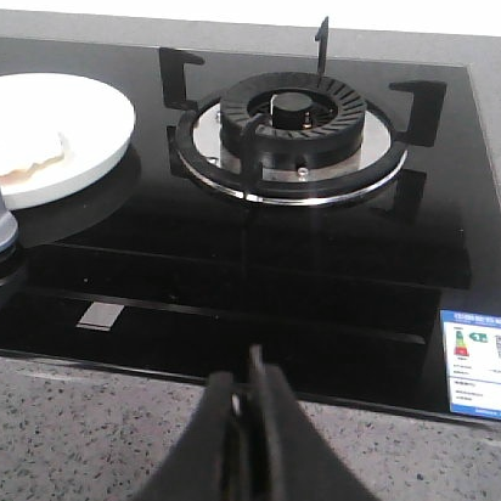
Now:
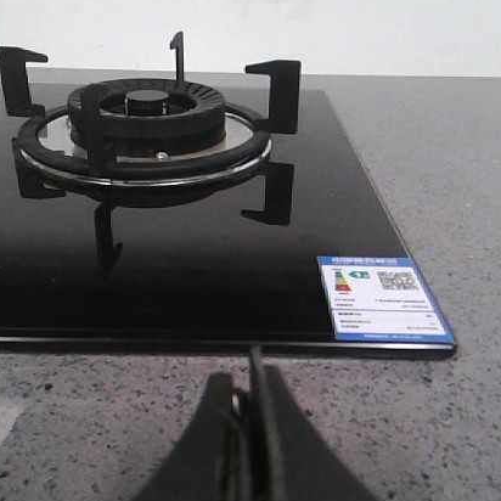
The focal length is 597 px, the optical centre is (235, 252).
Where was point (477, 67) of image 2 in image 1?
out of view
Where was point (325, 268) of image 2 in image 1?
[447, 325]
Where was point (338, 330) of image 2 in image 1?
[453, 401]
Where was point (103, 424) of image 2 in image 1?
hidden
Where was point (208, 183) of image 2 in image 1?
[344, 202]
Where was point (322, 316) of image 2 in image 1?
[440, 383]
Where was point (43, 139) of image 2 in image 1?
[196, 137]
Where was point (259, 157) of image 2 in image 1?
[393, 172]
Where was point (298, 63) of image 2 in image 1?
[443, 85]
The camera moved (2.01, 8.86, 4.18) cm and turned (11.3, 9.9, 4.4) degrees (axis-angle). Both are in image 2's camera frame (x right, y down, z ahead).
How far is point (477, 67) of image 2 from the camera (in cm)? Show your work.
Same point in image 1: out of view, so can't triangulate
Estimated depth ≈ 69.2 cm
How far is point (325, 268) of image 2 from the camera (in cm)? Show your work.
Same point in image 1: (447, 325)
Lens distortion: small
Without the rotation = (447, 325) rotated by (-11.3, -9.9, -4.4) degrees = (352, 430)
Parallax in y = 430 - 268 = 162 px
Pixels from centre = 430 - 252 = 178 px
Depth = (focal length * move down - pixels from centre * move ahead) / parallax = (597 * 8.86 - 178 * 4.18) / 162 = (5289.42 - 744.04) / 162 = 4545.38 / 162 = 28.1 cm
